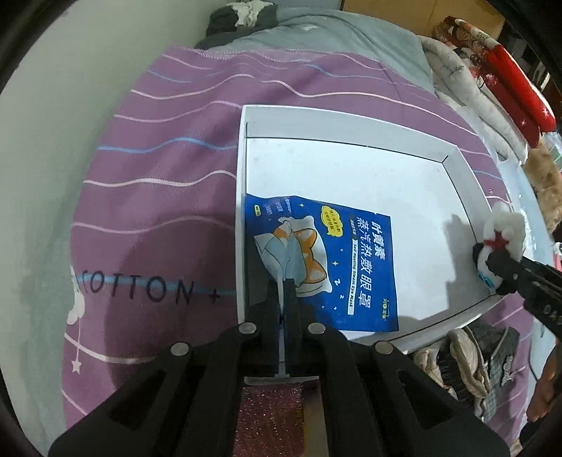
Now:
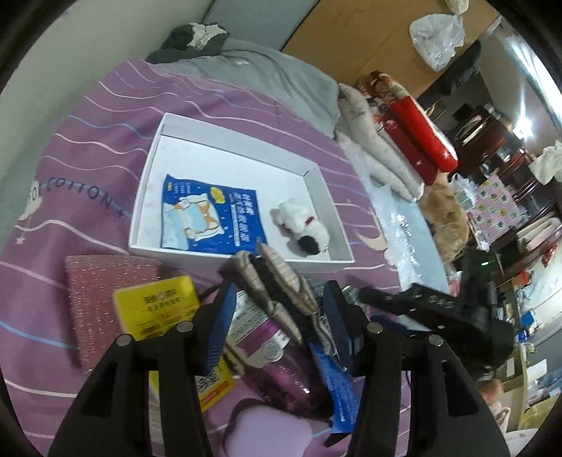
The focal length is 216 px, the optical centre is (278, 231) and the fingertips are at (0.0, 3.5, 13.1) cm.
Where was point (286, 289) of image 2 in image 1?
[464, 378]
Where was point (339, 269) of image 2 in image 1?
[490, 307]
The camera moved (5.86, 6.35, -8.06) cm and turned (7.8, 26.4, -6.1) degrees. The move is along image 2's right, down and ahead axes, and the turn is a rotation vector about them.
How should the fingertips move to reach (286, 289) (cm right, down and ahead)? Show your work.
Same point in image 1: (464, 378)
Lens distortion: too large to triangulate
Depth by eye ≈ 17.4 cm
Right of the camera = (x - centre x) × depth / focal length = (286 - 278) × 17.4 / 216 = 0.6 cm
Down from the camera = (y - centre y) × depth / focal length = (289 - 231) × 17.4 / 216 = 4.7 cm
Offset = (right, down, depth) - fingertips = (0.6, 4.7, 17.4) - (0.0, 3.5, 13.1) = (0.6, 1.2, 4.3) cm
Between the fingers? no
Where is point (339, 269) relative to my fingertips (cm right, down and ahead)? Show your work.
Same point in image 1: (490, 307)
Lens distortion: too large to triangulate
Depth by eye ≈ 28.5 cm
Right of the camera ≈ 8.4 cm
Down from the camera ≈ 5.2 cm
Offset = (right, down, depth) - fingertips = (8.4, 5.2, 28.5) - (0.0, 3.5, 13.1) = (8.4, 1.7, 15.4) cm
Between the fingers? no
